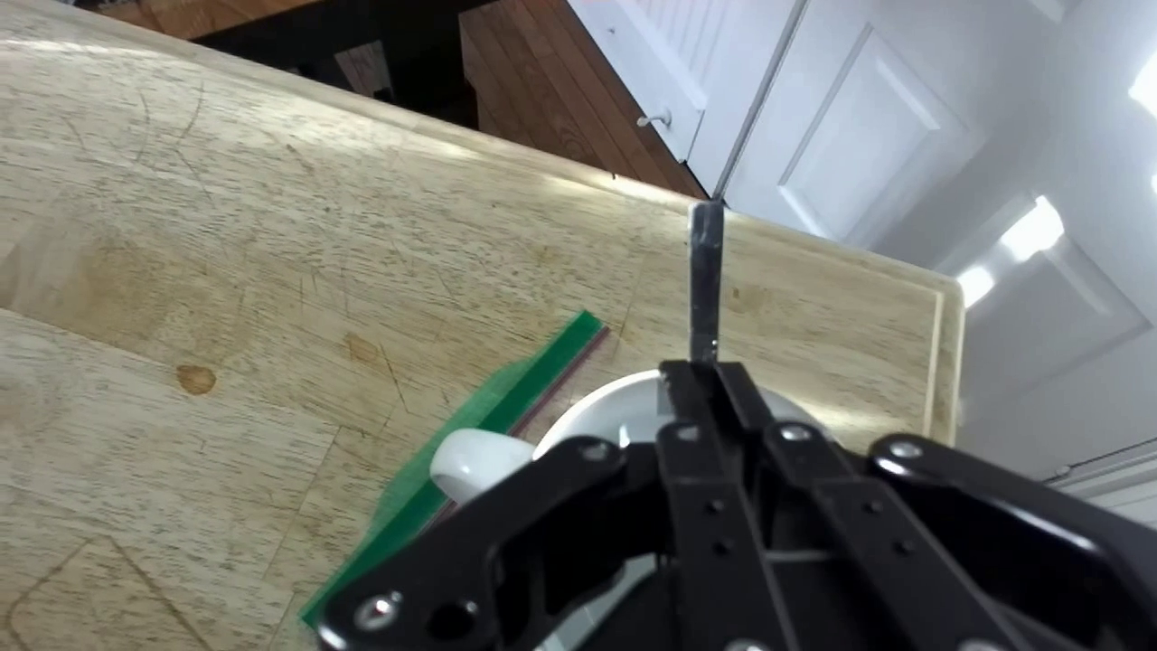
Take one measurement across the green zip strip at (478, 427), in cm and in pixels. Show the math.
Real size ~ 16.5 cm
Edges: (301, 616), (586, 312)
Apparent size = sqrt((586 - 301)**2 + (616 - 312)**2) = 417 px
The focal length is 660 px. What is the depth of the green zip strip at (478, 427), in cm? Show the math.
Distance = focal length * real size / apparent size = 660 * 16.5 / 417 = 26.1 cm
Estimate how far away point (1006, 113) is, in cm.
84.0
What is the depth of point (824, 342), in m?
0.308
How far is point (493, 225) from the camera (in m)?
0.322
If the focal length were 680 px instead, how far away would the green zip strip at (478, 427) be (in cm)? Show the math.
Distance = focal length * real size / apparent size = 680 * 16.5 / 417 = 26.9 cm
